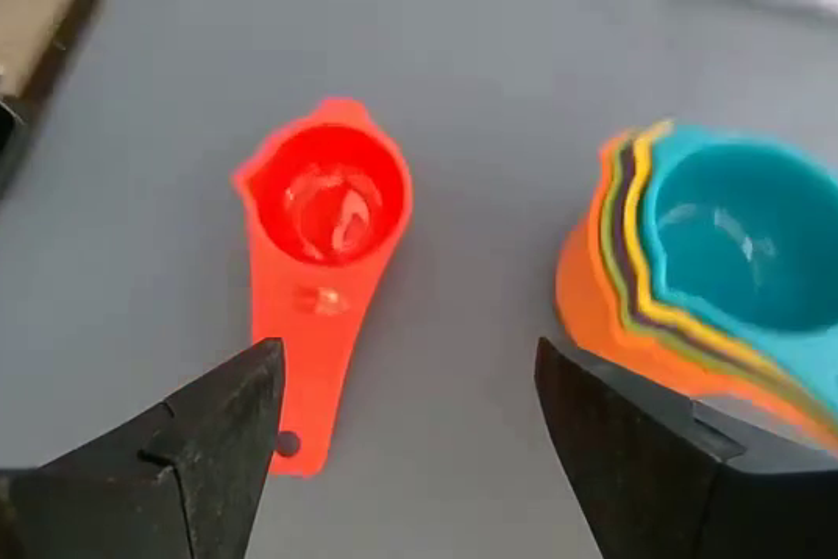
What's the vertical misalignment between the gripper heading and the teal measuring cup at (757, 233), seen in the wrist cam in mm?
up 14
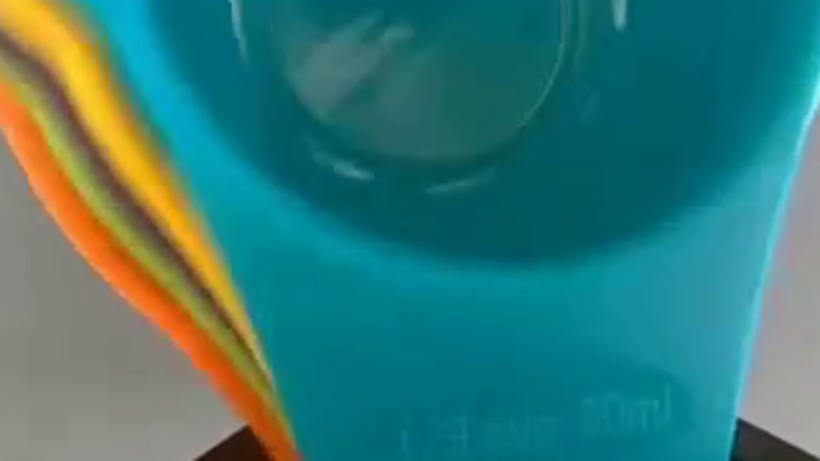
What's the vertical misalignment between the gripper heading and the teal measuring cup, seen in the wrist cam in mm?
up 51
